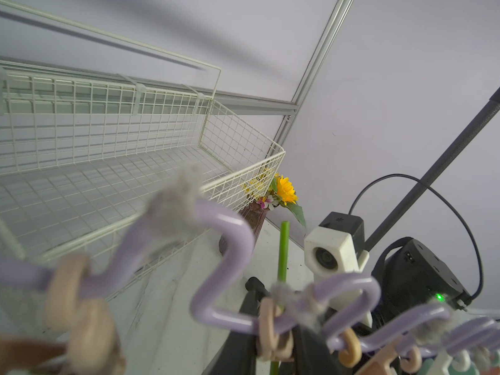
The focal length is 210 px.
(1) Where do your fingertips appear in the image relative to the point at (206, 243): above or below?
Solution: below
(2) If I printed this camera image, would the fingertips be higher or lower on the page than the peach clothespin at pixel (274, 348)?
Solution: higher
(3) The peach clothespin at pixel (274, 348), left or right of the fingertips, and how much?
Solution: 1 millimeter to the left
